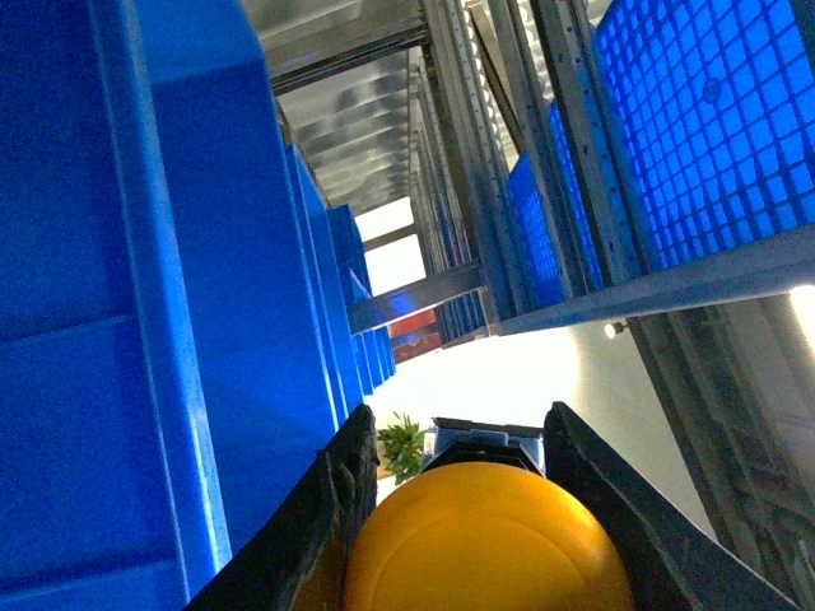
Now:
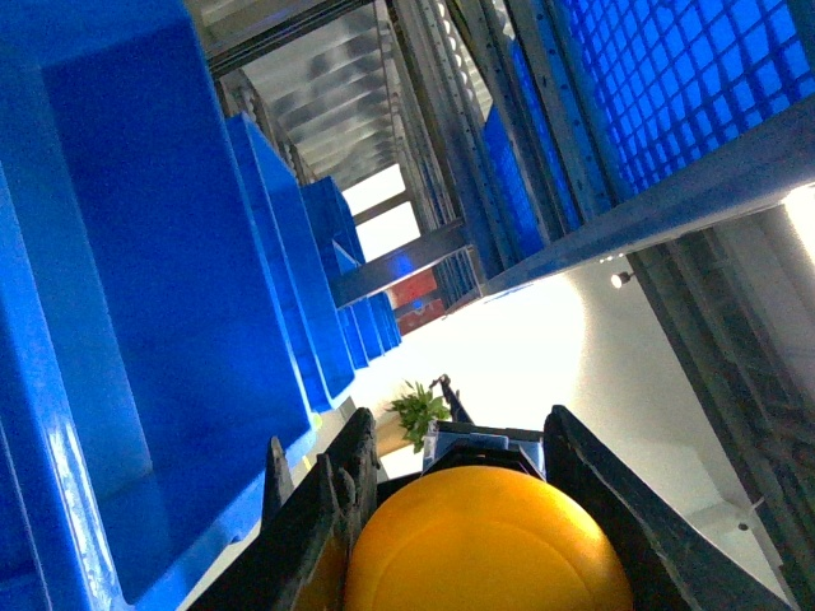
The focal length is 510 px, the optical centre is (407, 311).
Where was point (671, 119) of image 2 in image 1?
[705, 198]
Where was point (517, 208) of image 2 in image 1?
[537, 256]
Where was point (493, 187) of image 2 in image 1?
[513, 234]
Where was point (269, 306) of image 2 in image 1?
[310, 330]
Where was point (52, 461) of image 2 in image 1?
[197, 459]
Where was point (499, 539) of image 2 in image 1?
moved
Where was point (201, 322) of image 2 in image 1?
[245, 339]
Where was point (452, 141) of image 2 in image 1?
[476, 186]
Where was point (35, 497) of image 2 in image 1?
[181, 489]
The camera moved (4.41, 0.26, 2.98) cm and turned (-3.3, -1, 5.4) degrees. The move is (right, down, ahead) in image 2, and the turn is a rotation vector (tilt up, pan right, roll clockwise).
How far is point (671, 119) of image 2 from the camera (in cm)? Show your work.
In image 1: (705, 198)
Lens distortion: small
Without the rotation = (705, 198) rotated by (3.3, 1, -5.4) degrees = (708, 137)
Shift in x = 708 - 671 = 37 px
Pixels from centre = 708 - 407 = 301 px
Depth = (focal length × move right - pixels from centre × move ahead) / shift = (510 × 4.41 - 301 × 2.98) / 37 = (2249.1 - 896.98) / 37 = 1352.12 / 37 = 36.5 cm
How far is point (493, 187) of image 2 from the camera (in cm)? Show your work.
In image 1: (513, 234)
Lens distortion: small
Without the rotation = (513, 234) rotated by (3.3, 1, -5.4) degrees = (514, 193)
Shift in x = 514 - 493 = 21 px
Pixels from centre = 514 - 407 = 107 px
Depth = (focal length × move right - pixels from centre × move ahead) / shift = (510 × 4.41 - 107 × 2.98) / 21 = (2249.1 - 318.86) / 21 = 1930.24 / 21 = 91.9 cm
